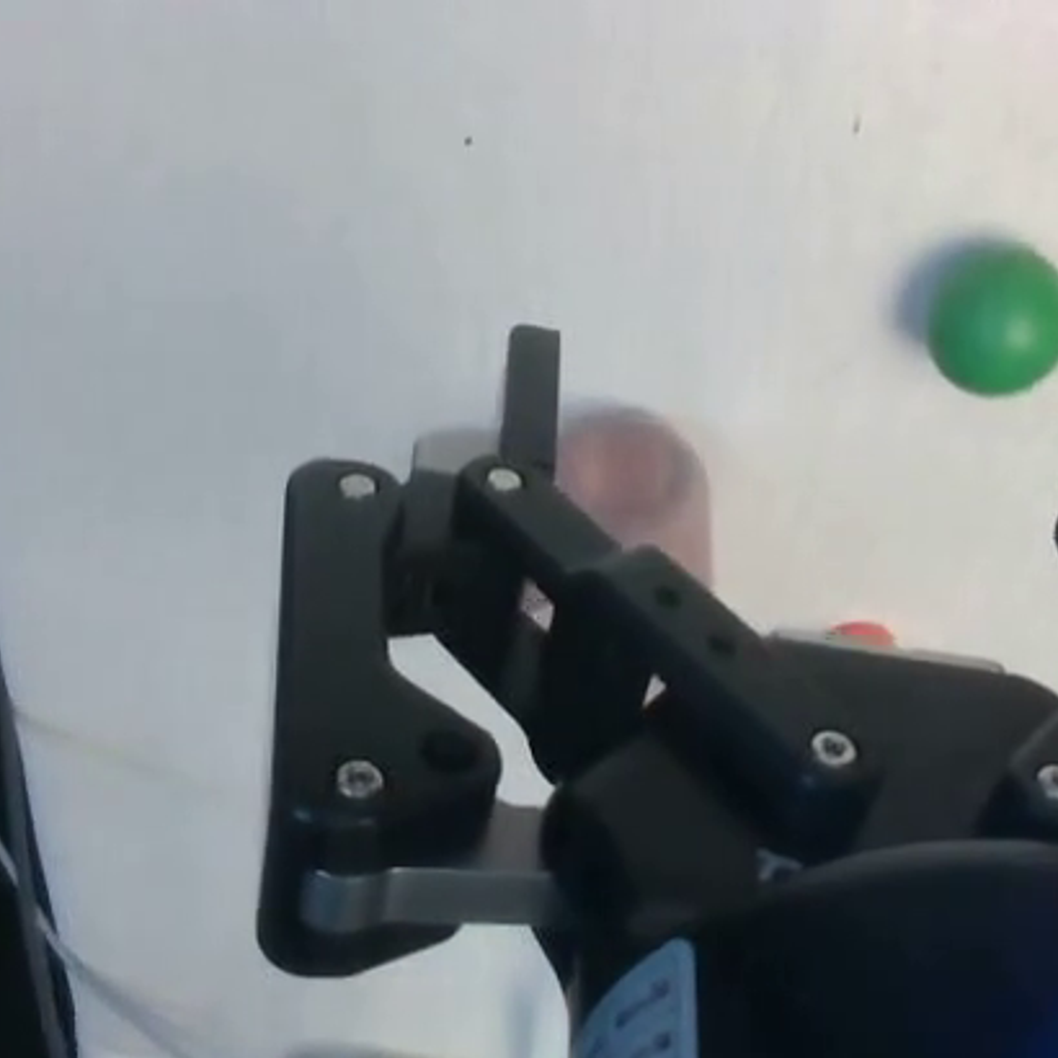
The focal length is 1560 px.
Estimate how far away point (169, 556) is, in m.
0.599
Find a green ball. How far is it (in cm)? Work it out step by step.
Pixel: (999, 316)
Opposite edges: (999, 241), (999, 396)
Apparent size = 396 - 241 = 155 px
Real size: about 4.5 cm
Distance = focal length * real size / apparent size = 1560 * 4.5 / 155 = 45.3 cm
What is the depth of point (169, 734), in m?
0.673
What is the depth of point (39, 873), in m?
0.763
